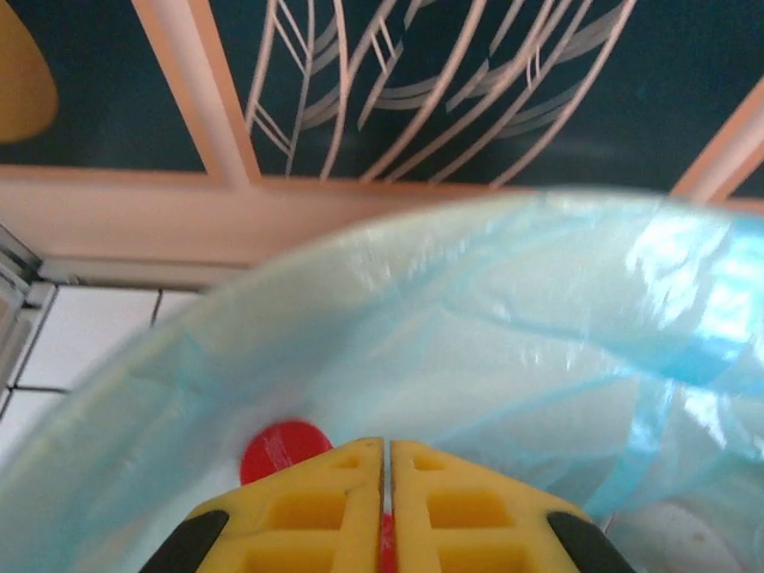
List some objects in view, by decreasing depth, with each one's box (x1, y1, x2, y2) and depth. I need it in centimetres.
red round object: [240, 420, 332, 485], 14.5 cm
blue plastic bag: [0, 192, 764, 573], 14.0 cm

